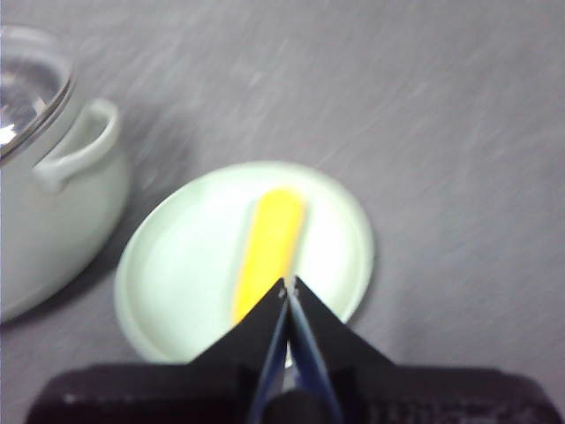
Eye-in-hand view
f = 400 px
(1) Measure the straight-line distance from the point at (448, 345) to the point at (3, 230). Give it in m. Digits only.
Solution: 0.312
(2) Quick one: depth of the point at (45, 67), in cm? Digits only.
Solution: 35.1
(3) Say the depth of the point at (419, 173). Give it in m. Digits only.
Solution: 0.397
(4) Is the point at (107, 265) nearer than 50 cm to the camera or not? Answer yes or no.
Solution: Yes.
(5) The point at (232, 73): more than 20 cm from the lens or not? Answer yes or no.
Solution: Yes.
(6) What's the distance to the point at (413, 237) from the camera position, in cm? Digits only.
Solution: 34.8
